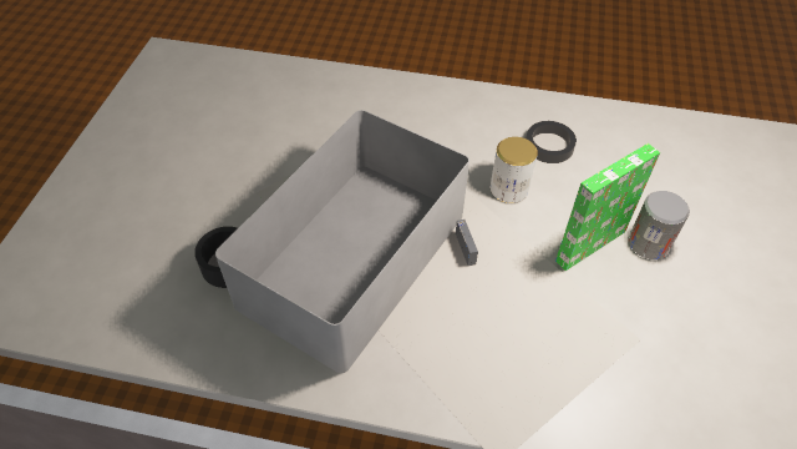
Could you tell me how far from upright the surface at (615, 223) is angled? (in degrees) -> 0
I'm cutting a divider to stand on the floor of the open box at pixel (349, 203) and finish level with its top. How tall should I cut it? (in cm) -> 14.7
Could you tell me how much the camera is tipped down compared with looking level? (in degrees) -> 51
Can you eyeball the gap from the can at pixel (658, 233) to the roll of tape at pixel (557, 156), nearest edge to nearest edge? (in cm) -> 20.3
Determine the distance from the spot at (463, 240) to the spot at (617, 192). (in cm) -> 26.8
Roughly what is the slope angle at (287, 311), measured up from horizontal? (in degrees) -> 90
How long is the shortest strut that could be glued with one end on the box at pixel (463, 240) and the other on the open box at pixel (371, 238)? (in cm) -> 0.8
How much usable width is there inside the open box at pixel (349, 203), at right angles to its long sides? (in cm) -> 23.0
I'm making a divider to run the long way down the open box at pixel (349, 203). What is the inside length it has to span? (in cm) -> 38.8
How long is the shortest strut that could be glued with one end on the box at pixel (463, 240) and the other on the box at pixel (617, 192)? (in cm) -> 14.1
